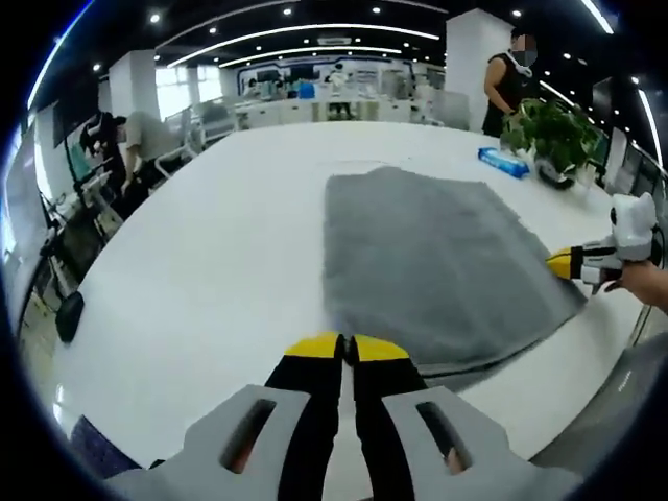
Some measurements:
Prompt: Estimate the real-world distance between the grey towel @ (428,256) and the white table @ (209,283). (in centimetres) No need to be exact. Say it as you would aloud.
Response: Twenty-five centimetres.

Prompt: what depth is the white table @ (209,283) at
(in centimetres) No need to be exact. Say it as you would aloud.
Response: Twenty-two centimetres.

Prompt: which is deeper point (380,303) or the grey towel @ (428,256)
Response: The grey towel @ (428,256).

